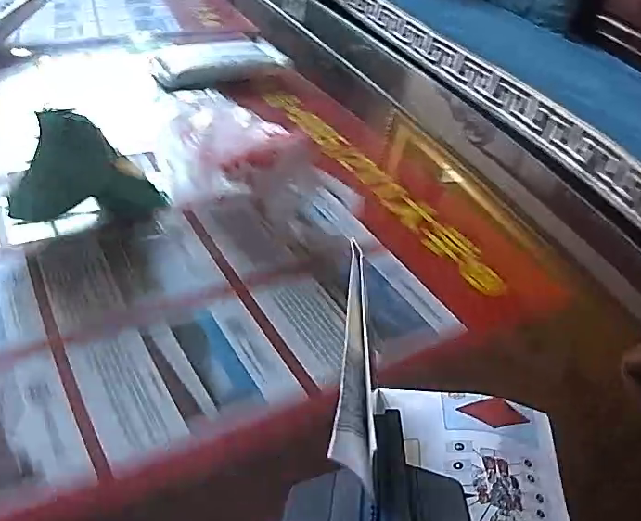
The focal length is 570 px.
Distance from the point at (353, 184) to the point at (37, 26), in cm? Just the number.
49.6
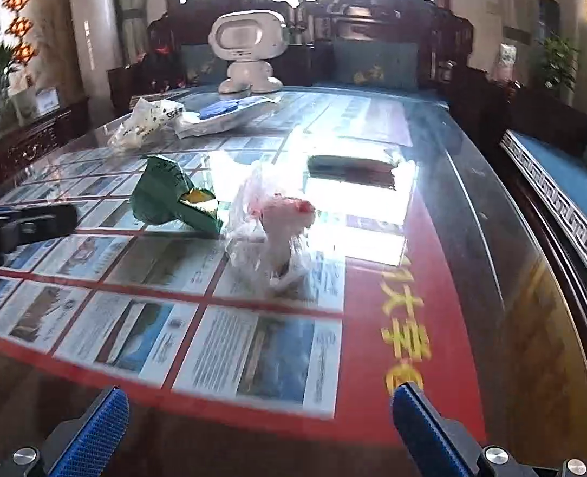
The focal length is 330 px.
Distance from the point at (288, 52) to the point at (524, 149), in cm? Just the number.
114.5
